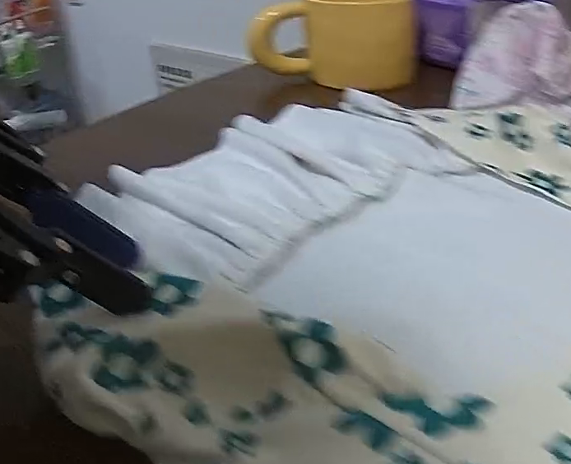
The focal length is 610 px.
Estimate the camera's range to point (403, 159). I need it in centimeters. 36.4 centimeters or so.
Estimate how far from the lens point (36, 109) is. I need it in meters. The depth is 1.755 meters.
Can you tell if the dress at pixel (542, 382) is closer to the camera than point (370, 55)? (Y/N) Y
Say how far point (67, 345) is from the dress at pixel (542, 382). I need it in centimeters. Around 18.1 centimeters, point to point.
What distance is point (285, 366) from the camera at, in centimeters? The camera is 21.7 centimeters from point (285, 366).
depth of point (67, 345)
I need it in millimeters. Approximately 216 millimeters.
